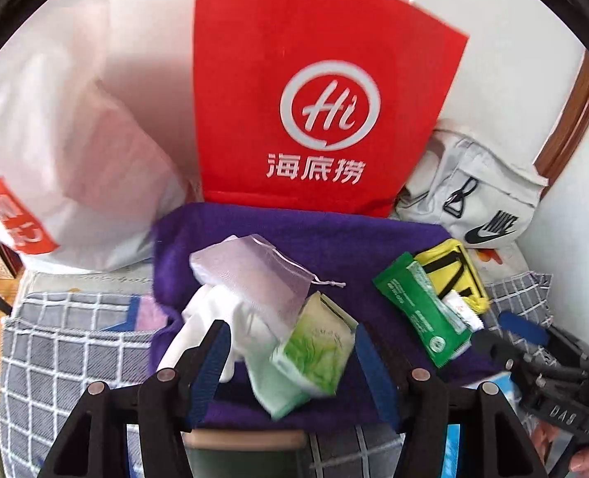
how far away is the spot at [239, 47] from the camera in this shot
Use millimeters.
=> About 144 mm.
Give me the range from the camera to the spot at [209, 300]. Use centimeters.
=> About 16.8 cm.
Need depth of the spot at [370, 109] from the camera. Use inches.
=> About 7.7 in.
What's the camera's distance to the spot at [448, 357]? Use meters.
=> About 0.212 m.
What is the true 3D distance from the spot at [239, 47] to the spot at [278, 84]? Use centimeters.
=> About 4.4 cm.
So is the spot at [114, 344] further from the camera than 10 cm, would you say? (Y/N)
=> Y.
